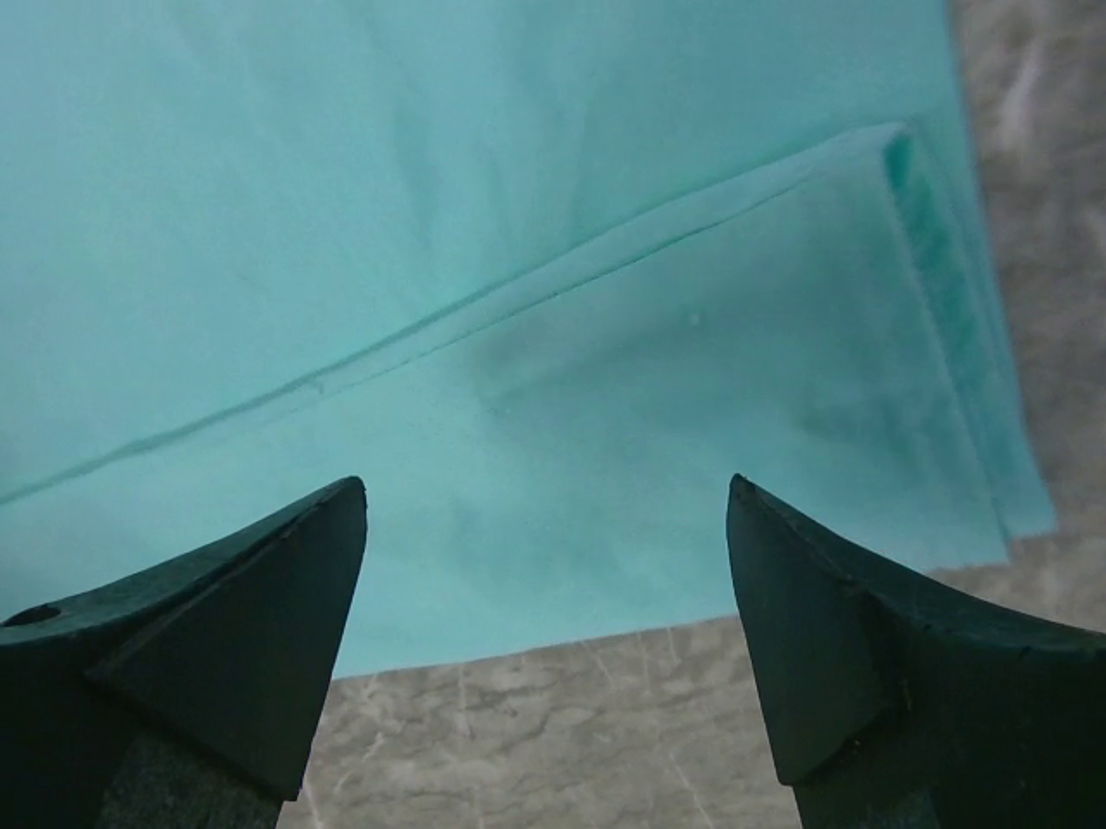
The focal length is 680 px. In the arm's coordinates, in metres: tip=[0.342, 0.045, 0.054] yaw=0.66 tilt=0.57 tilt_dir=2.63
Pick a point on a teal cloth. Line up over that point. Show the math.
Teal cloth: pixel (543, 268)
Where the gripper would land: (587, 422)
Error right in the image ~ -0.012 m
Error up in the image ~ 0.043 m
Image right, in the arm's axes = (cos(yaw), sin(yaw)) = (cos(0.66), sin(0.66)) = (0.790, 0.613)
Image up, in the arm's axes = (-sin(yaw), cos(yaw)) = (-0.613, 0.790)
Move = error right * image right + error up * image up = -0.012 * (0.790, 0.613) + 0.043 * (-0.613, 0.790) = (-0.036, 0.027) m
Goal = tip + move = (0.342, 0.045) + (-0.036, 0.027) = (0.306, 0.072) m
Length of the move = sqrt((-0.036)**2 + 0.027**2) = 0.045 m
Lined up to begin with (within 0.02 m)? 0.045 >= 0.02, so no
